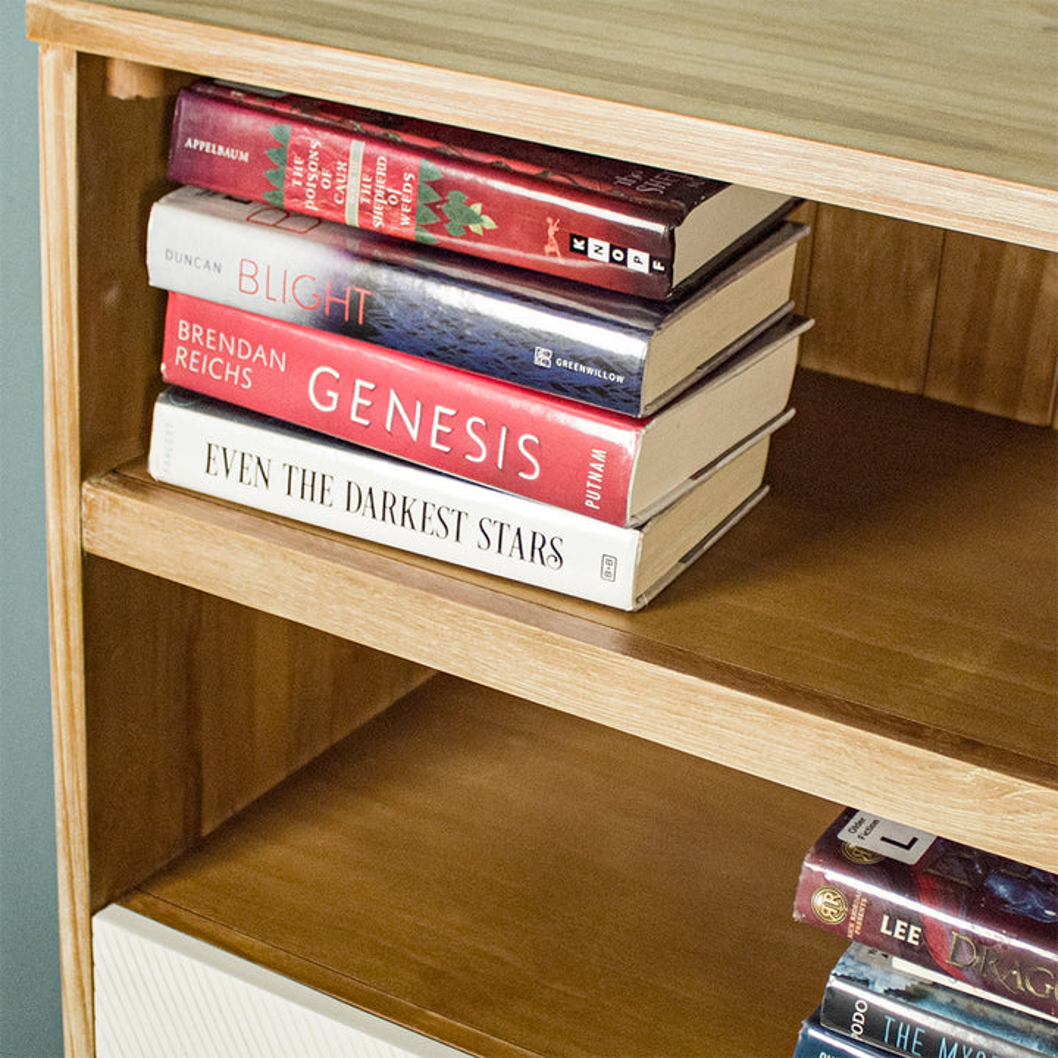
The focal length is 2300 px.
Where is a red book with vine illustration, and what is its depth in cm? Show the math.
Location: (465, 187)
Opposite edges: (174, 130), (773, 227)
Size in pixels = √((773 - 174)² + (227 - 130)²) = 607 px
Physical size ≈ 24.4 cm
Depth = focal length × physical size / size in pixels = 2300 × 24.4 / 607 = 92.5 cm
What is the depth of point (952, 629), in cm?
94.5
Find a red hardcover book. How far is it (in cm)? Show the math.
Location: (479, 407)
Opposite edges: (162, 363), (775, 416)
Size in pixels = √((775 - 162)² + (416 - 363)²) = 615 px
Physical size ≈ 25.5 cm
Depth = focal length × physical size / size in pixels = 2300 × 25.5 / 615 = 95.4 cm
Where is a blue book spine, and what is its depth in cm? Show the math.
Location: (403, 297)
Opposite edges: (152, 231), (641, 359)
Size in pixels = √((641 - 152)² + (359 - 231)²) = 505 px
Physical size ≈ 20.7 cm
Depth = focal length × physical size / size in pixels = 2300 × 20.7 / 505 = 94.3 cm
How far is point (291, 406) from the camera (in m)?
0.980
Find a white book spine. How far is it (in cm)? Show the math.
Location: (387, 500)
Opposite edges: (153, 429), (634, 575)
Size in pixels = √((634 - 153)² + (575 - 429)²) = 503 px
Physical size ≈ 21.2 cm
Depth = focal length × physical size / size in pixels = 2300 × 21.2 / 503 = 96.9 cm
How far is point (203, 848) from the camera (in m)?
1.149
